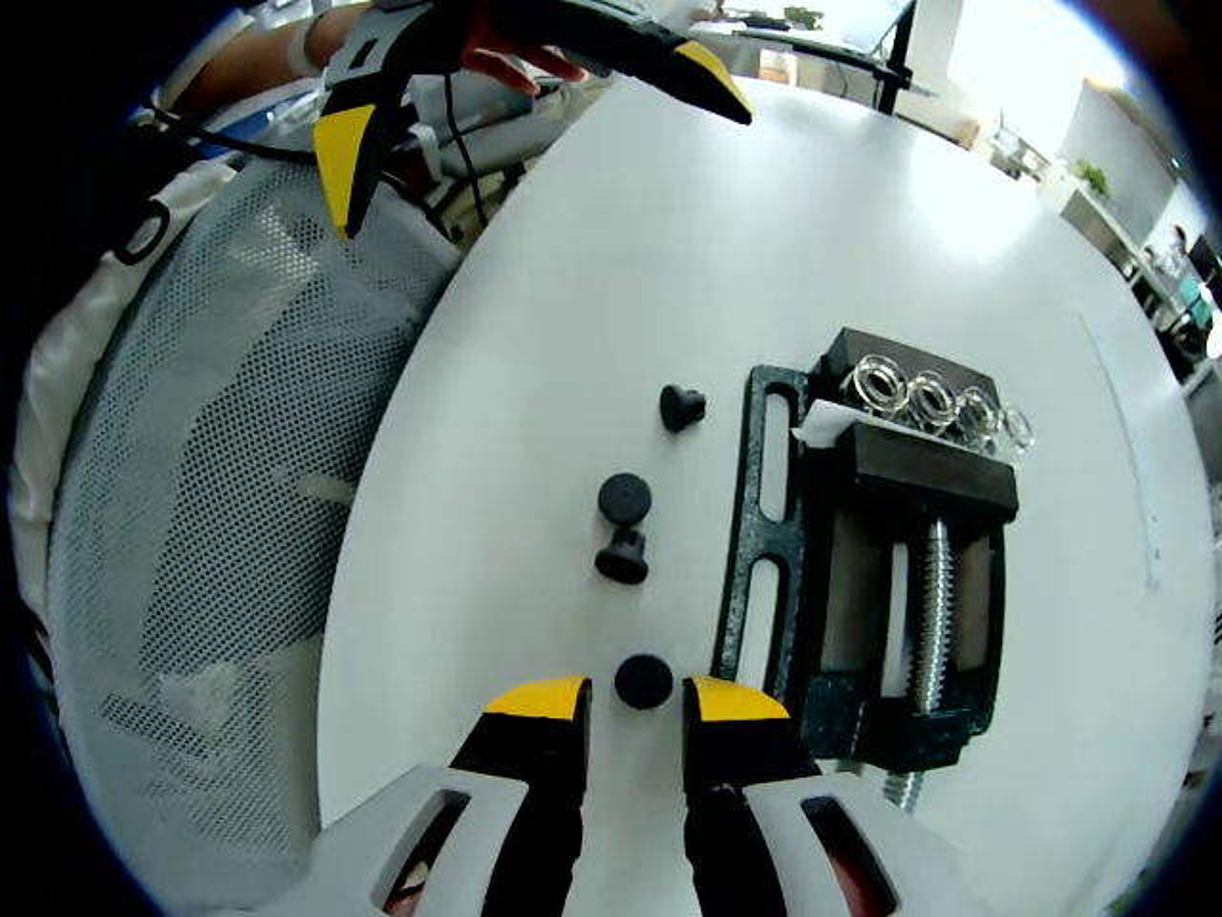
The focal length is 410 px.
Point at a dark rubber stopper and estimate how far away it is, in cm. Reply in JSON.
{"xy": [625, 497], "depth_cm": 14.0}
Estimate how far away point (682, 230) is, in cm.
20.9
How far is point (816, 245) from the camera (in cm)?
20.2
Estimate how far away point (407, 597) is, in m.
0.147
